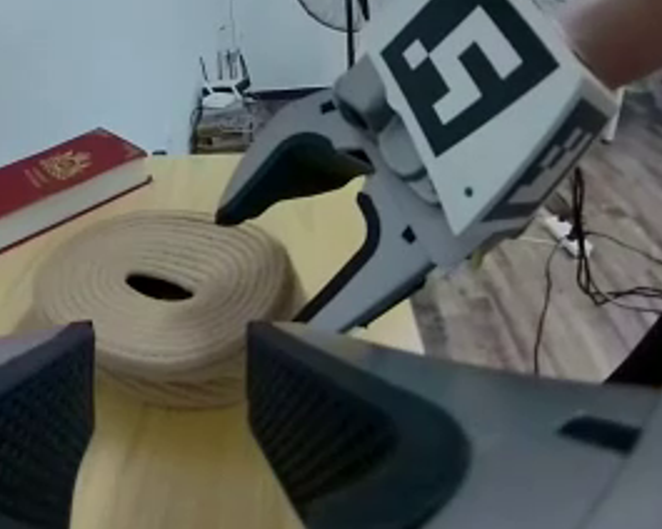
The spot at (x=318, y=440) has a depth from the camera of 92 mm.
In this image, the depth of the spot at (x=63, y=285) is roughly 254 mm.
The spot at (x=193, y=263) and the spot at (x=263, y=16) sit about 2699 mm from each other.
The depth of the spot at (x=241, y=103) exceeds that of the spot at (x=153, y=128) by 575 mm.
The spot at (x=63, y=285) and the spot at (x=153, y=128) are 1226 mm apart.
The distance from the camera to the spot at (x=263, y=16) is 2325 mm.
